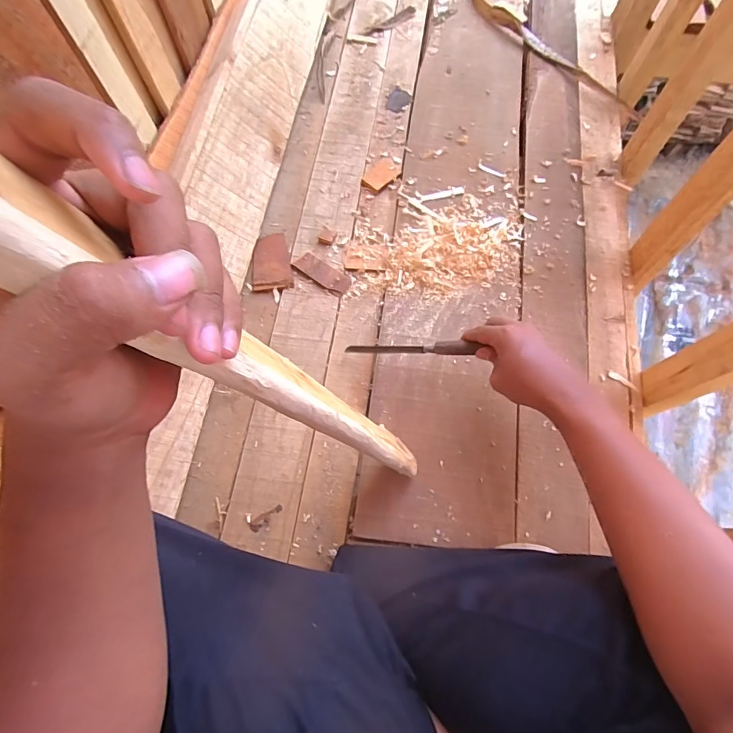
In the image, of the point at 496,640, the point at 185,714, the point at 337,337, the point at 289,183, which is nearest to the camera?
the point at 185,714

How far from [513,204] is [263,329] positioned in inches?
17.54

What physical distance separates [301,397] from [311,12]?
0.878m

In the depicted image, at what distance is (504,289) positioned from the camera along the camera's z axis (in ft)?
2.056

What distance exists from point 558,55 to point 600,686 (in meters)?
0.978

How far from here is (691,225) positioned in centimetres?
54.2

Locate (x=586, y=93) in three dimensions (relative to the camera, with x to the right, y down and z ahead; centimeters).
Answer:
(39.8, -49.3, 76.4)

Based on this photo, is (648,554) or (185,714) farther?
(648,554)

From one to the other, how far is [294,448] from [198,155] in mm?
433

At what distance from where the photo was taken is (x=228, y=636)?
299 millimetres

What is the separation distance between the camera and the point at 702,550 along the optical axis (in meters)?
0.294

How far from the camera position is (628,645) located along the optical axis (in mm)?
310

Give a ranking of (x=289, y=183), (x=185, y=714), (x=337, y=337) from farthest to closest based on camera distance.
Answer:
(x=289, y=183), (x=337, y=337), (x=185, y=714)

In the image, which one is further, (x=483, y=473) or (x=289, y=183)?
(x=289, y=183)

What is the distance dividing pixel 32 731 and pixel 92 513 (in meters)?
0.114

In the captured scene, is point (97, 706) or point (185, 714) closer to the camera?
point (97, 706)

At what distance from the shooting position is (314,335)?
0.606m

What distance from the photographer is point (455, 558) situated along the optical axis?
44.6cm

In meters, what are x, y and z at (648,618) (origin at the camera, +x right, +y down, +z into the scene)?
(0.202, 0.181, 0.303)

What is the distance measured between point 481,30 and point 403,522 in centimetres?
92.9

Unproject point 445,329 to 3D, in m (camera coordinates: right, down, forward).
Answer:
(0.113, -0.054, 0.604)

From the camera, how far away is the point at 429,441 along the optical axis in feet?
1.797

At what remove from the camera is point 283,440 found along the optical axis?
21.79 inches
